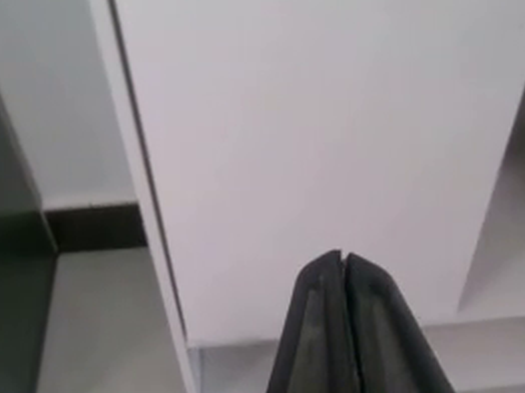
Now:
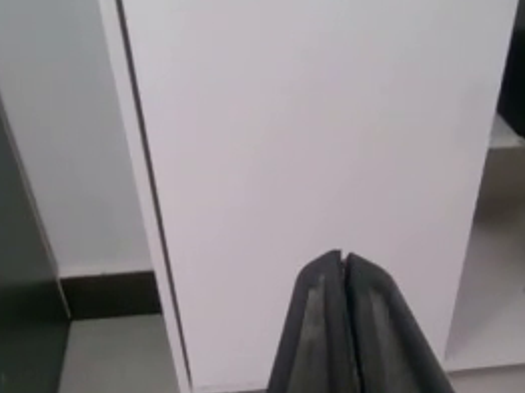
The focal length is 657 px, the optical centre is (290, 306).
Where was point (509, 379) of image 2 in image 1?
[522, 325]
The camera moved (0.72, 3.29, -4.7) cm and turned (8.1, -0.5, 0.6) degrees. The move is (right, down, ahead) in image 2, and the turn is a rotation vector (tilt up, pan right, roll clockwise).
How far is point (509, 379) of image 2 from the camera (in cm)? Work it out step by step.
Match in image 1: (522, 325)
Lens distortion: small
Corrected for the turn = (522, 325) rotated by (-8.1, 0.5, -0.6) degrees = (532, 417)
Parallax in y = 417 - 379 = 38 px
Pixels from centre = 417 - 306 = 111 px
Depth = (focal length * move down - pixels from centre * move ahead) / parallax = (657 * 3.29 - 111 * (-4.7)) / 38 = (2161.53 - (-521.7)) / 38 = 2683.23 / 38 = 70.6 cm
